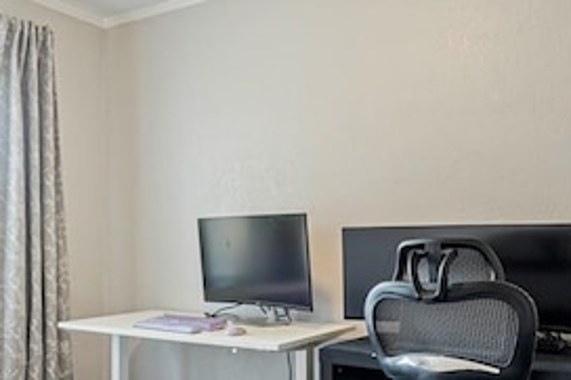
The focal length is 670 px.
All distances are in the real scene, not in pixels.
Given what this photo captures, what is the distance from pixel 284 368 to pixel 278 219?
2.66 feet

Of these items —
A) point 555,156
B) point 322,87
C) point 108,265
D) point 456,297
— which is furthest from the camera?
point 108,265

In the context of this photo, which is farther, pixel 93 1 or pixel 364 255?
pixel 93 1

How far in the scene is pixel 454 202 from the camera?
3.06 metres

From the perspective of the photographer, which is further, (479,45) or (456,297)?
(479,45)

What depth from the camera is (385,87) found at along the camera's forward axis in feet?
10.7

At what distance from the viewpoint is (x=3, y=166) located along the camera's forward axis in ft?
10.8

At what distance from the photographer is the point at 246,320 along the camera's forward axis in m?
3.34

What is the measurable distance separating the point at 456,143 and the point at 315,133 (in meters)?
0.69

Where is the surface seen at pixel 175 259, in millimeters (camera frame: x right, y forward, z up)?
(-650, 3851, -406)

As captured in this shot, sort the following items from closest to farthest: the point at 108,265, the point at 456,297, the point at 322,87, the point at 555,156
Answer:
1. the point at 456,297
2. the point at 555,156
3. the point at 322,87
4. the point at 108,265

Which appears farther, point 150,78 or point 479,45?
point 150,78

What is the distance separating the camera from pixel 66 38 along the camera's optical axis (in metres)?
3.87

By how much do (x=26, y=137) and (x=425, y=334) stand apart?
2.32 meters

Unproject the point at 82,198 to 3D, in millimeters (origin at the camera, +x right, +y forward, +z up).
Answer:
(-1214, 3898, -50)

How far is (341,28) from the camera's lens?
3.40 m

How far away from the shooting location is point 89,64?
4048mm

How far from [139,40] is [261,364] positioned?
2030 mm

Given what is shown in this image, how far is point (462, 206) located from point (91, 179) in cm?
215

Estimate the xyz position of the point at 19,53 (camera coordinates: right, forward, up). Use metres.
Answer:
(-1.39, 3.42, 0.71)

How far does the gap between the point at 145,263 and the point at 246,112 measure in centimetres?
110

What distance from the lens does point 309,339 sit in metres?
2.79

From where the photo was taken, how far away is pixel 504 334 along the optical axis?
6.47ft
